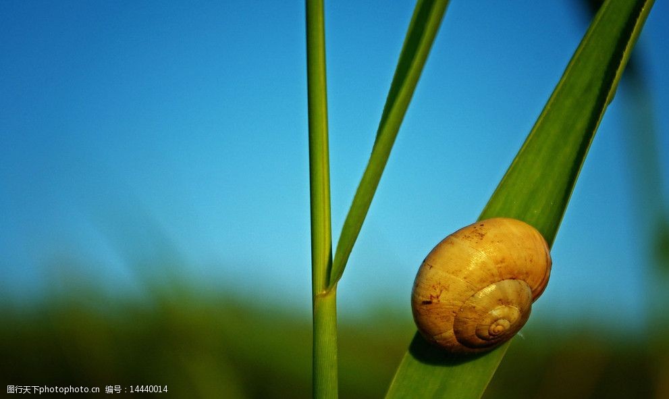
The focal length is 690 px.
| the snail shell near x=480, y=285 depth estimate (millimetres) | 83 |
| the snail shell near x=480, y=285 grasp width (millimetres) | 18 |
